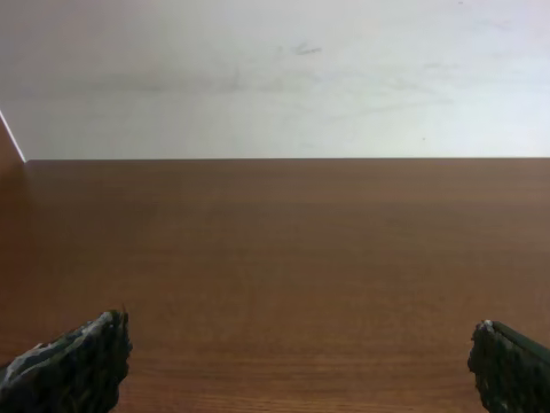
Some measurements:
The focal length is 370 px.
Looking at the spot at [329, 148] and the spot at [107, 335], the camera sits closer to the spot at [107, 335].
The spot at [240, 145] lies at roughly sixty-three centimetres from the camera.
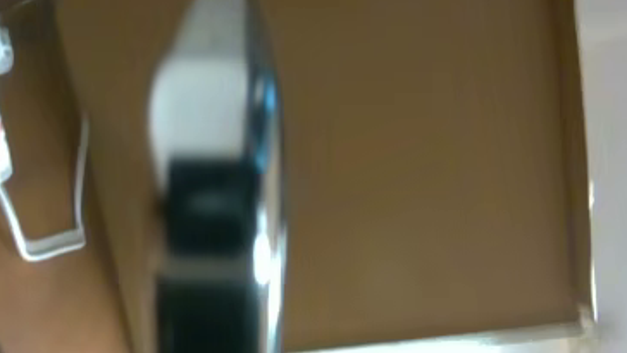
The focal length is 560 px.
Looking at the spot at [116, 207] and the spot at [612, 212], the camera sits closer to the spot at [116, 207].
The spot at [624, 167] lies at roughly two hundred thirty-three centimetres from the camera.
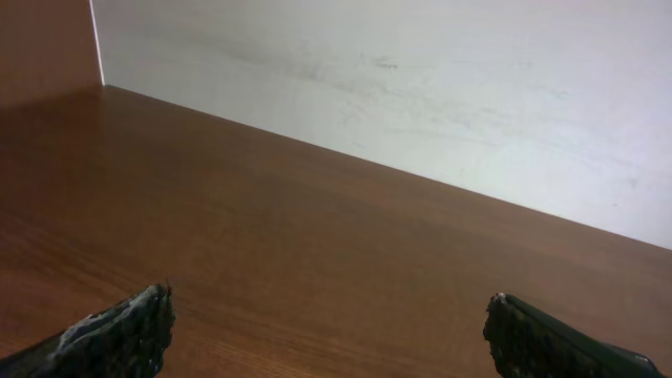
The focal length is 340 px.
Looking at the spot at [238, 225] and the spot at [41, 76], the camera sits closer to the spot at [238, 225].
The spot at [413, 28] lies at roughly fifty-two centimetres from the camera.
